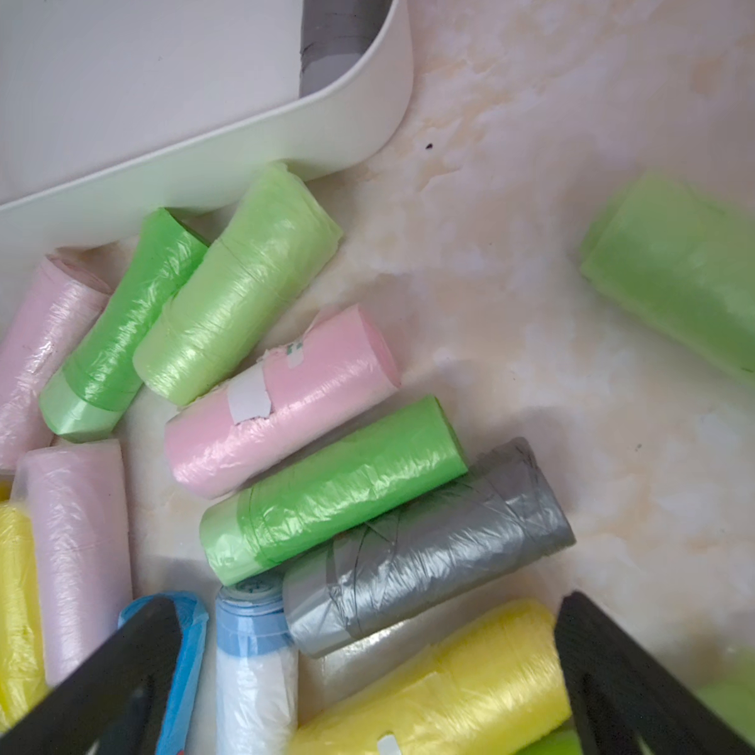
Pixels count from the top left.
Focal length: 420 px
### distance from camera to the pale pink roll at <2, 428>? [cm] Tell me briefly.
Roughly 27.4 cm from the viewpoint.

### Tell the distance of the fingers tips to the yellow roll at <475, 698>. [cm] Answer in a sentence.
The fingertips are 13.1 cm from the yellow roll at <475, 698>.

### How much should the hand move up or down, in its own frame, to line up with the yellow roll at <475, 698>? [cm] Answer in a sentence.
The up/down offset of the yellow roll at <475, 698> from the tool axis, in the gripper's own frame, is 11.2 cm down.

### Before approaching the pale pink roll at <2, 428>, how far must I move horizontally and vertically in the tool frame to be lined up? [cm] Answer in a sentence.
The alignment correction needed for the pale pink roll at <2, 428> in the end effector's frame is 23.3 cm to the left and 6.2 cm down.

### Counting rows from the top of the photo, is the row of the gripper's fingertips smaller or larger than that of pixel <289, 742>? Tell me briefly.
The row number is smaller for the gripper's fingertips.

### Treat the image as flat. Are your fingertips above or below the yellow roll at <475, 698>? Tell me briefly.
The fingertips appear above the yellow roll at <475, 698> in the image.

